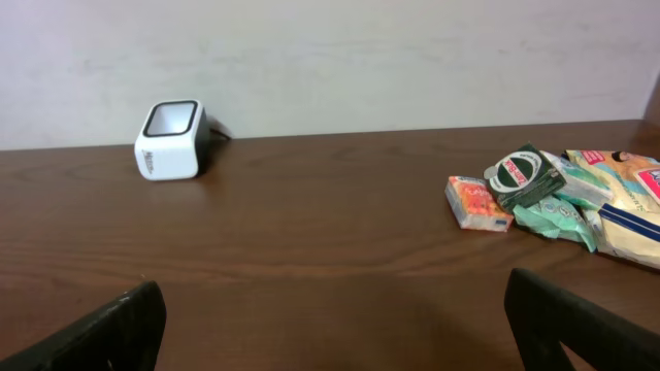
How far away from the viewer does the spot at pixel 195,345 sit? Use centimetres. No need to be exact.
27 cm.
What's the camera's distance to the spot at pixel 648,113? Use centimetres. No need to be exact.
58 cm.
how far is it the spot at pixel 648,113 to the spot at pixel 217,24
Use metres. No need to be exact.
0.74 m.
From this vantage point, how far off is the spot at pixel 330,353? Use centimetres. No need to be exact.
26 cm.
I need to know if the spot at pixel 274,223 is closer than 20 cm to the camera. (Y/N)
N.
